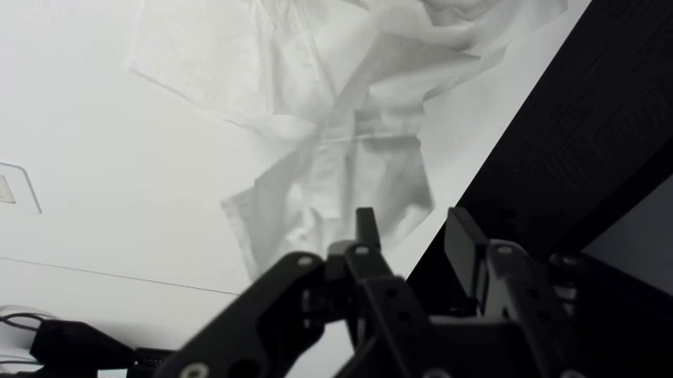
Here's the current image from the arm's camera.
depth from camera for the spot at pixel (170, 211)
Use mm. Number only.
Answer: 446
Is it the spot at pixel (173, 317) or the spot at pixel (132, 83) that's farther from the camera?
Answer: spot at pixel (173, 317)
distance from camera to the spot at pixel (139, 311)? Use mm. Number only.
Answer: 630
Estimate, in the real 3D scene, the distance from the spot at pixel (350, 302) to the spot at pixel (607, 256). Use mm. Number only.
Answer: 1830
I need to know: is the spot at pixel (607, 256) nearer the camera than the spot at pixel (122, 273) is? Return a boolean.
Answer: False
